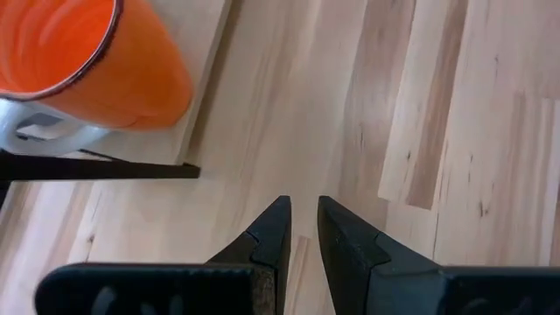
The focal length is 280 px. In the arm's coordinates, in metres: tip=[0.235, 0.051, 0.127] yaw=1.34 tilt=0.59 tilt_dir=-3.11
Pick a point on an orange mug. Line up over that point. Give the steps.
Orange mug: at (94, 71)
Going straight down, the gripper lands at: (321, 217)
Offset right in the picture ≈ -0.096 m
Offset up in the picture ≈ 0.062 m
Picture right, in the arm's axes = (cos(yaw), sin(yaw)) = (cos(1.34), sin(1.34)) = (0.229, 0.973)
Picture up, in the arm's axes = (-sin(yaw), cos(yaw)) = (-0.973, 0.229)
Move = offset right × picture right + offset up × picture up = -0.096 × (0.229, 0.973) + 0.062 × (-0.973, 0.229) = (-0.082, -0.079) m
New position = tip + move = (0.235, 0.051) + (-0.082, -0.079) = (0.153, -0.028) m
Distance to move = √((-0.082)² + (-0.079)²) = 0.114 m
Lined up before moving (within 0.02 m)? 0.114 ≥ 0.02, so no
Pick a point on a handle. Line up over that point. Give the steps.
Handle: at (57, 147)
Going straight down, the gripper lands at: (321, 217)
Offset right in the picture ≈ -0.172 m
Offset up in the picture ≈ 0.044 m
Picture right, in the arm's axes = (cos(yaw), sin(yaw)) = (cos(1.34), sin(1.34)) = (0.229, 0.973)
Picture up, in the arm's axes = (-sin(yaw), cos(yaw)) = (-0.973, 0.229)
Move = offset right × picture right + offset up × picture up = -0.172 × (0.229, 0.973) + 0.044 × (-0.973, 0.229) = (-0.082, -0.157) m
New position = tip + move = (0.235, 0.051) + (-0.082, -0.157) = (0.153, -0.106) m
Distance to move = √((-0.082)² + (-0.157)²) = 0.177 m
Lined up before moving (within 0.02 m)? 0.177 ≥ 0.02, so no
